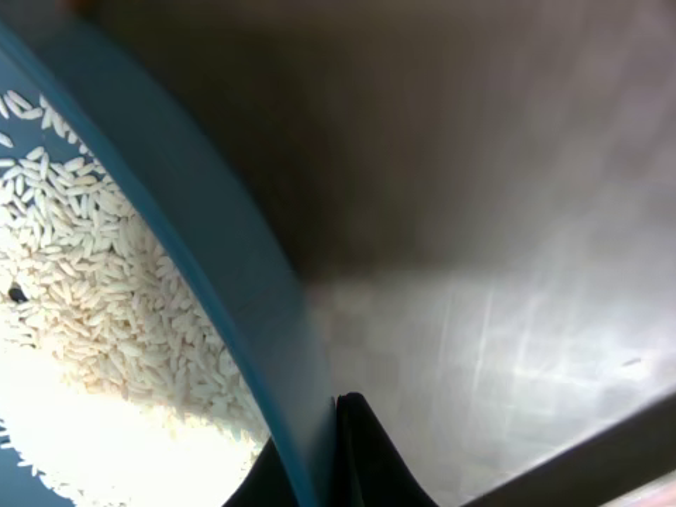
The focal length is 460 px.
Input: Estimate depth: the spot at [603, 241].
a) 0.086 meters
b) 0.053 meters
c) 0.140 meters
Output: c)
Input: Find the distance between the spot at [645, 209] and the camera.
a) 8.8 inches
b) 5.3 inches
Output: b)
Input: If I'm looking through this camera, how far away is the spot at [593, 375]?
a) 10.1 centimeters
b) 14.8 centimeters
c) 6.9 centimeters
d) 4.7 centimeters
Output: b)
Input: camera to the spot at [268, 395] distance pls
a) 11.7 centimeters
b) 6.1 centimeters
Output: b)
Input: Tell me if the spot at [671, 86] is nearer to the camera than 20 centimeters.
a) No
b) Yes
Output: b)
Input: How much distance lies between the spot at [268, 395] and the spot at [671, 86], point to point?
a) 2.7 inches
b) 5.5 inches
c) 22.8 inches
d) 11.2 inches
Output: b)
